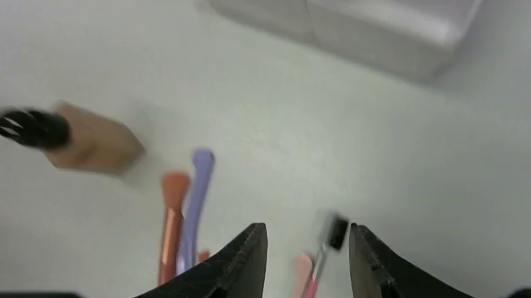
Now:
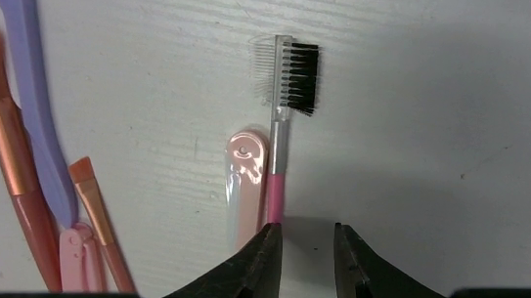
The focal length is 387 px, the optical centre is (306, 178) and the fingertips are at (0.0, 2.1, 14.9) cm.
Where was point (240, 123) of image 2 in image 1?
[300, 249]
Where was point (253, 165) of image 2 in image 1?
[303, 272]
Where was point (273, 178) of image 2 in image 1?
[313, 282]
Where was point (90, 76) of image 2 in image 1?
[226, 209]
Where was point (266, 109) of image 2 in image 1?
[316, 245]
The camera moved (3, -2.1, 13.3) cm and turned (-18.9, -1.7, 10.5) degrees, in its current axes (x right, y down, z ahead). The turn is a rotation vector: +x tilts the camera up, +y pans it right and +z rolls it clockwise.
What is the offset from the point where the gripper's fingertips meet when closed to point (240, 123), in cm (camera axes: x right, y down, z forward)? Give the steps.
Same point in image 1: (300, 249)
Lens distortion: small
With the camera's turn undone = (300, 249) rotated by (18.9, 1.7, -10.5) degrees = (313, 120)
Shift in x = 313 - 240 = 73 px
Pixels from centre = 313 - 306 = 7 px
Depth = (focal length · move right - pixels from centre · move ahead) / shift = (387 · 3 - 7 · 13.3) / 73 = (1161 - 93.1) / 73 = 1067.9 / 73 = 14.6 cm
Right of the camera = (x - centre x) · depth / focal length = (240 - 306) · 14.6 / 387 = -2.5 cm
Down from the camera = (y - centre y) · depth / focal length = (123 - 178) · 14.6 / 387 = -2.1 cm
From the fingertips = (right, down, depth) - fingertips = (-2.5, -2.1, 14.6) - (0.0, 2.1, 14.9) = (-2.5, -4.2, -0.3) cm
Between the fingers? no
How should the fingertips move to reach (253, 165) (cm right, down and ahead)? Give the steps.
Same point in image 1: (303, 272)
Lens distortion: small
With the camera's turn undone = (303, 272) rotated by (18.9, 1.7, -10.5) degrees = (320, 141)
Shift in x = 320 - 253 = 67 px
Pixels from centre = 320 - 306 = 14 px
Depth = (focal length · move right - pixels from centre · move ahead) / shift = (387 · 3 - 14 · 13.3) / 67 = (1161 - 186.2) / 67 = 974.8 / 67 = 14.5 cm
Right of the camera = (x - centre x) · depth / focal length = (253 - 306) · 14.5 / 387 = -2.0 cm
Down from the camera = (y - centre y) · depth / focal length = (165 - 178) · 14.5 / 387 = -0.5 cm
From the fingertips = (right, down, depth) - fingertips = (-2.0, -0.5, 14.5) - (0.0, 2.1, 14.9) = (-2.0, -2.6, -0.4) cm
Between the fingers? no
